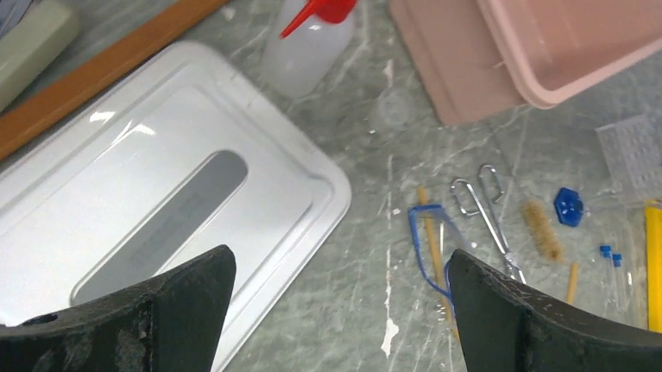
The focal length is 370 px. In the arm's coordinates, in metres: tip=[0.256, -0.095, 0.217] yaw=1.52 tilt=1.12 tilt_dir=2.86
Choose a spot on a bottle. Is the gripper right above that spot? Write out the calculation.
Bottle: pixel (312, 34)
Where the gripper would land: (249, 265)
Error right in the picture ≈ 0.017 m
Error up in the picture ≈ 0.168 m
Picture right, in the arm's axes = (cos(yaw), sin(yaw)) = (cos(1.52), sin(1.52)) = (0.051, 0.999)
Picture up, in the arm's axes = (-sin(yaw), cos(yaw)) = (-0.999, 0.051)
Move = error right * picture right + error up * picture up = 0.017 * (0.051, 0.999) + 0.168 * (-0.999, 0.051) = (-0.167, 0.026) m
Target = tip + move = (0.256, -0.095) + (-0.167, 0.026) = (0.089, -0.069) m
Length of the move = sqrt((-0.167)^2 + 0.026^2) = 0.169 m
Lined up (within 0.02 m)? 0.169 >= 0.02, so no
